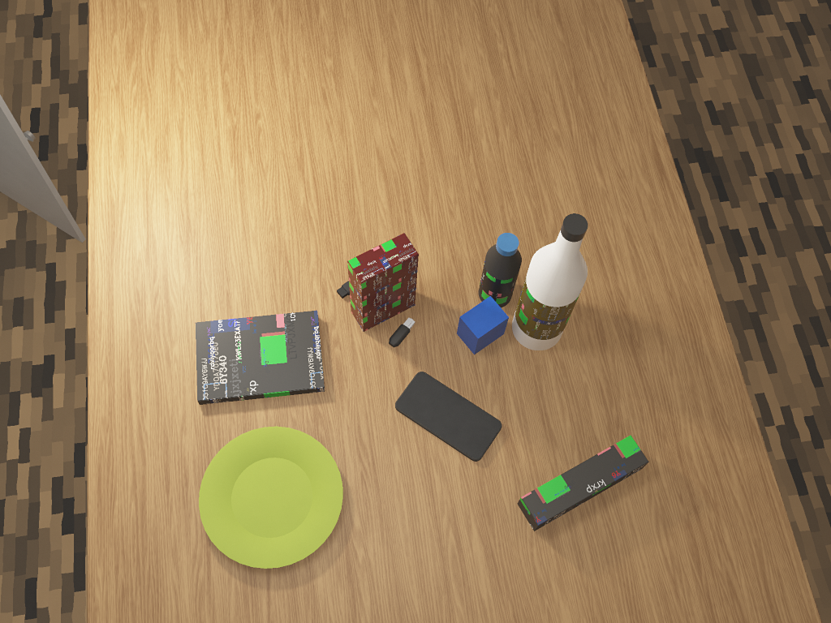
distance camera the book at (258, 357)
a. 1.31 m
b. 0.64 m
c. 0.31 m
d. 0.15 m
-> a.
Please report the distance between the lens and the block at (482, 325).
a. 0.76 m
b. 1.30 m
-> b.
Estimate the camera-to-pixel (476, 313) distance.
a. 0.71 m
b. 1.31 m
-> b.
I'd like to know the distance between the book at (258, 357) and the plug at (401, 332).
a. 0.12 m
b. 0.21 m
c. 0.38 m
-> b.
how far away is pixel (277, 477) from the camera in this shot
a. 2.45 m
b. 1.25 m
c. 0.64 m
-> b.
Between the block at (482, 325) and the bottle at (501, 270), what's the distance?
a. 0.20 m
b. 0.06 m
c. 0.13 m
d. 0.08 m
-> d.
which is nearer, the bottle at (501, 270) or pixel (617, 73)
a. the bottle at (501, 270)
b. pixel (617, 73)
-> a.
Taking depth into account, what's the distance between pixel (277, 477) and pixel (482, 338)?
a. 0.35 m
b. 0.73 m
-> a.
